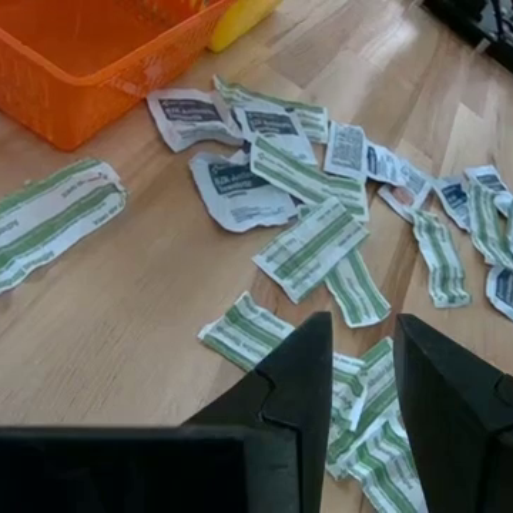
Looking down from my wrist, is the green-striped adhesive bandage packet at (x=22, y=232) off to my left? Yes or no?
Yes

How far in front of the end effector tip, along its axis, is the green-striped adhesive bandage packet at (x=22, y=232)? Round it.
About 10 cm

